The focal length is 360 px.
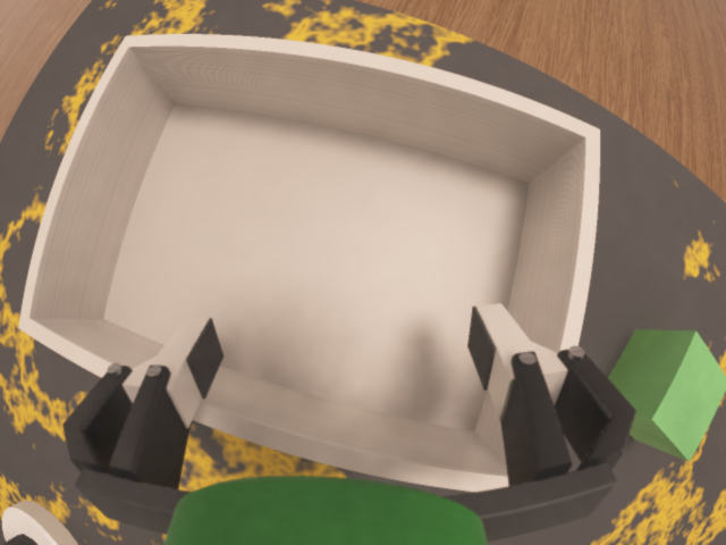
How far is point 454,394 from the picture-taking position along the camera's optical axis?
16.5cm

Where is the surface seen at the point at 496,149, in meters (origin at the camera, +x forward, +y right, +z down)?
(0.155, 0.062, -0.057)

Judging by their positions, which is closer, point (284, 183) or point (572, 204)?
point (572, 204)

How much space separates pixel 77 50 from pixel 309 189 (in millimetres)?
249

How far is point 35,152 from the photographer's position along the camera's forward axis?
181 mm

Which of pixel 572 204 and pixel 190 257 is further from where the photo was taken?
pixel 190 257

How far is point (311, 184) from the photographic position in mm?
175

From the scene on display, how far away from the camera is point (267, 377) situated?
16.5 centimetres

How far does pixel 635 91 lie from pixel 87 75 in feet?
5.109

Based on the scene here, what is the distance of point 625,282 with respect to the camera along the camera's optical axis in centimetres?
17.5

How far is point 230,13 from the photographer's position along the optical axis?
0.192 m

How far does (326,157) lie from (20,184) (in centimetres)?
23.4

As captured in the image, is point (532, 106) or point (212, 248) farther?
point (212, 248)

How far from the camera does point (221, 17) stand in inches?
7.56

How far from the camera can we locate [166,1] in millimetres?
195

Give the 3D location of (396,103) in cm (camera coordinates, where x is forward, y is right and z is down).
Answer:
(14.3, 1.4, -7.2)

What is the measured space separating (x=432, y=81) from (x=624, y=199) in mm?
149
